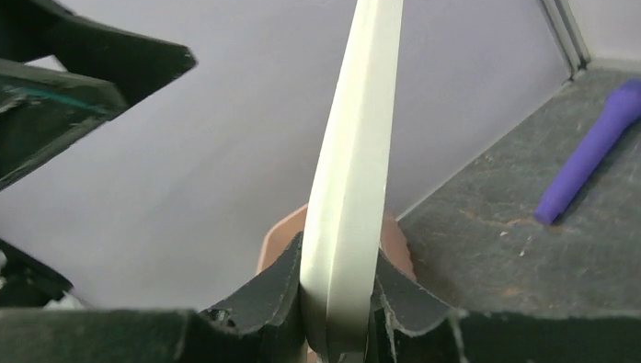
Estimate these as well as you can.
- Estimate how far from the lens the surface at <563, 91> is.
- 0.67 meters from the camera.
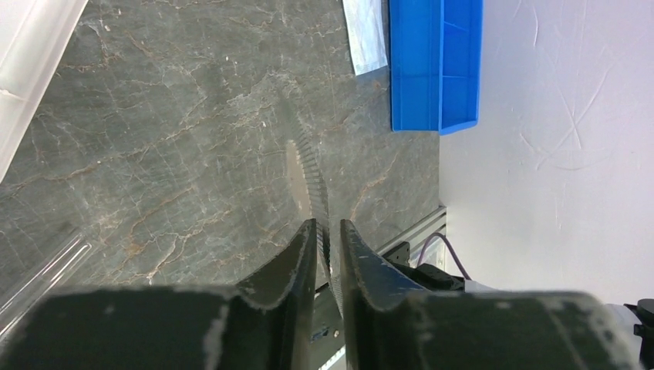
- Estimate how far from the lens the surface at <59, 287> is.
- 0.23 meters from the camera.
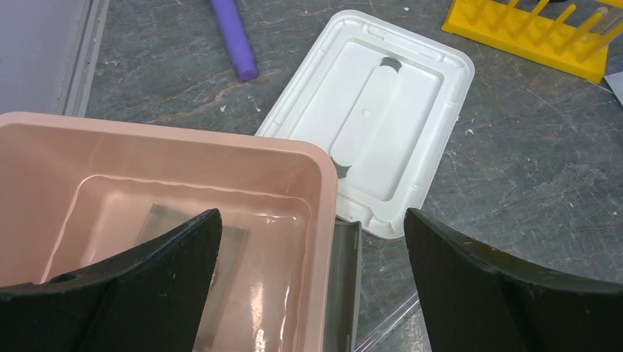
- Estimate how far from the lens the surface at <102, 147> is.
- 0.28 meters from the camera.
